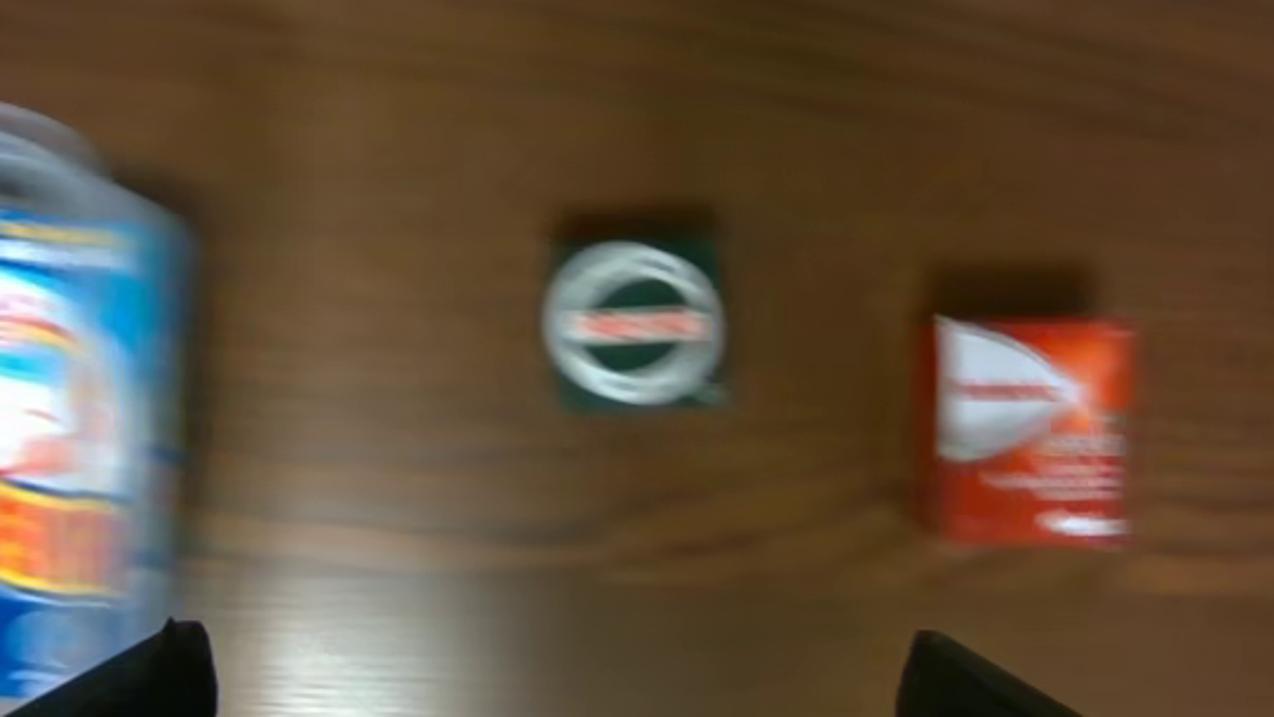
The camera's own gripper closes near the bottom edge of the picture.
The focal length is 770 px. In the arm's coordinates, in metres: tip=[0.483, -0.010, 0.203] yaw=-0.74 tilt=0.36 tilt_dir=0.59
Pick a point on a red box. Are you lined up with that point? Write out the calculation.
Red box: at (1028, 377)
Going straight down, the gripper lands at: (511, 451)
Offset right in the picture ≈ 0.191 m
Offset up in the picture ≈ 0.031 m
Picture right, in the arm's axes = (cos(yaw), sin(yaw)) = (cos(-0.74), sin(-0.74)) = (0.738, -0.674)
Picture up, in the arm's axes = (-sin(yaw), cos(yaw)) = (0.674, 0.738)
Move = offset right × picture right + offset up × picture up = 0.191 × (0.738, -0.674) + 0.031 × (0.674, 0.738) = (0.162, -0.106) m
New position = tip + move = (0.483, -0.010) + (0.162, -0.106) = (0.645, -0.116) m
Distance to move = √(0.162² + (-0.106)²) = 0.194 m
Lined up (within 0.02 m)? 0.194 ≥ 0.02, so no
